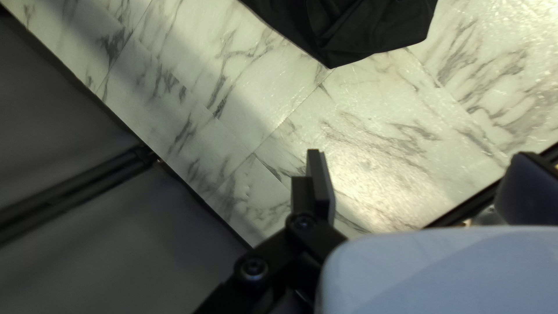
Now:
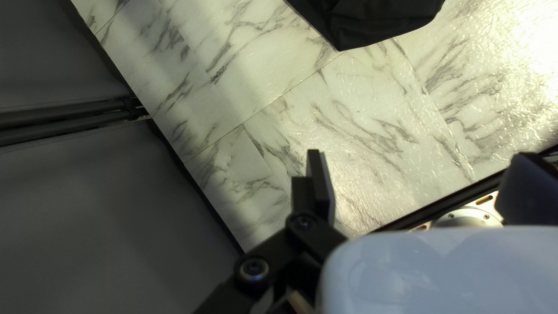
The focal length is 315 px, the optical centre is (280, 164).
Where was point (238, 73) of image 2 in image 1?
[238, 103]
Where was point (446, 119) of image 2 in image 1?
[468, 110]
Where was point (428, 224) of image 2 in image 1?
[468, 222]
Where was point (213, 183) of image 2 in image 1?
[236, 215]
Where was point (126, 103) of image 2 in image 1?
[138, 154]
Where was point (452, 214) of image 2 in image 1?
[492, 208]
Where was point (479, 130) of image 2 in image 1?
[508, 115]
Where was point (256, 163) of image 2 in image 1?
[275, 188]
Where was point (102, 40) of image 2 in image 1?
[103, 97]
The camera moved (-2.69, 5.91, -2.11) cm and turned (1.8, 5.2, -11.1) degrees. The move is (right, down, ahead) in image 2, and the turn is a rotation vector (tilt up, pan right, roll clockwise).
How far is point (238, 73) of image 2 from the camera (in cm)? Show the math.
Match in image 1: (238, 103)
Lens distortion: small
Corrected for the turn = (238, 103) rotated by (-1.8, -5.2, 11.1) degrees = (221, 103)
Shift in y = 103 − 73 = 30 px
Pixels from centre = 103 − 164 = -61 px
Depth = (focal length × move down − pixels from centre × move ahead) / shift = (315 × 5.91 − (-61) × (-2.11)) / 30 = (1861.65 − 128.71) / 30 = 1732.94 / 30 = 57.8 cm
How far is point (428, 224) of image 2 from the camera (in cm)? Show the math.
Match in image 1: (468, 222)
Lens distortion: small
Corrected for the turn = (468, 222) rotated by (-1.8, -5.2, 11.1) degrees = (418, 260)
Shift in y = 260 − 224 = 36 px
Pixels from centre = 260 − 164 = 96 px
Depth = (focal length × move down − pixels from centre × move ahead) / shift = (315 × 5.91 − 96 × (-2.11)) / 36 = (1861.65 − (-202.56)) / 36 = 2064.21 / 36 = 57.3 cm
